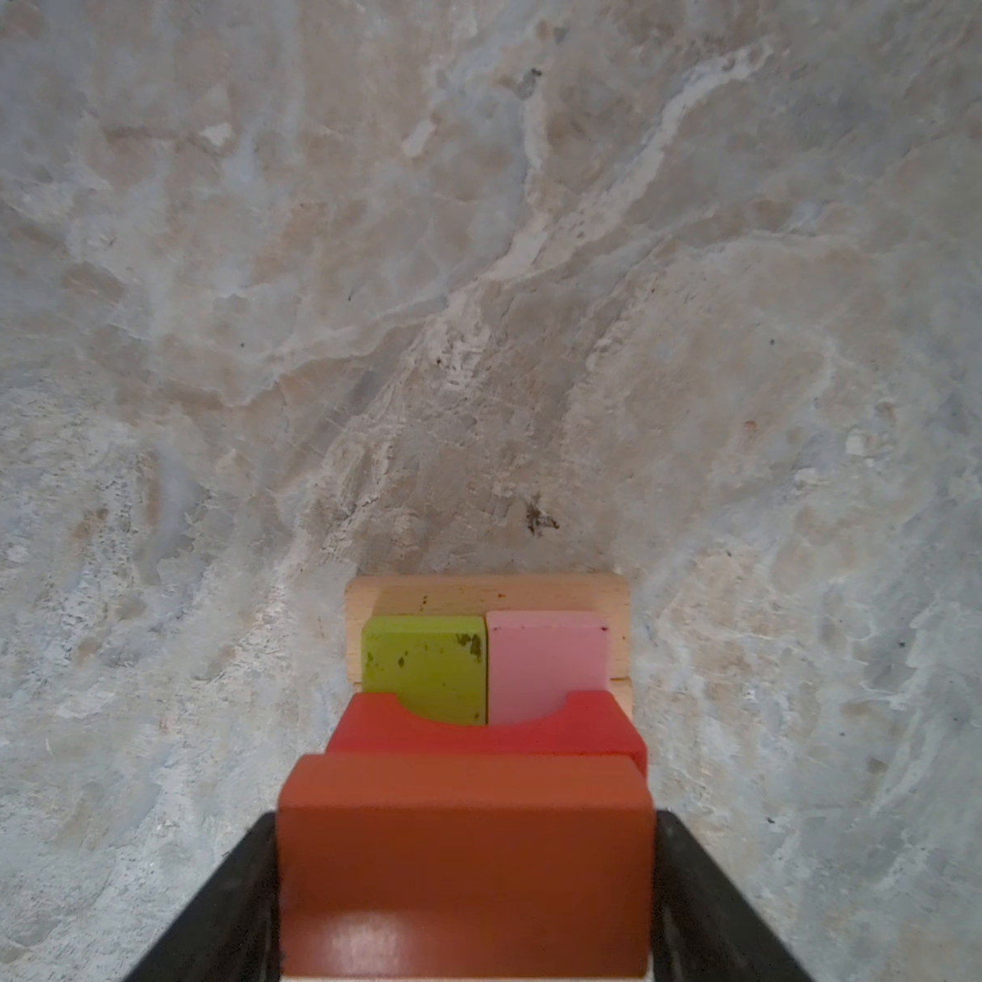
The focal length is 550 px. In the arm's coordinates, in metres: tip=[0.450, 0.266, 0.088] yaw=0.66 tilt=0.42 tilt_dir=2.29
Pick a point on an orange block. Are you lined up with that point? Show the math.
Orange block: pixel (466, 841)
Going straight down, the gripper lands at: (460, 843)
Error right in the picture ≈ 0.001 m
Error up in the picture ≈ 0.007 m
Picture right, in the arm's axes = (cos(yaw), sin(yaw)) = (cos(0.66), sin(0.66)) = (0.790, 0.613)
Picture up, in the arm's axes = (-sin(yaw), cos(yaw)) = (-0.613, 0.790)
Move = error right * picture right + error up * picture up = 0.001 * (0.790, 0.613) + 0.007 * (-0.613, 0.790) = (-0.004, 0.006) m
Goal = tip + move = (0.450, 0.266) + (-0.004, 0.006) = (0.446, 0.272) m
Distance to move = sqrt((-0.004)^2 + 0.006^2) = 0.007 m
Lined up (within 0.02 m)? 0.007 < 0.02, so yes
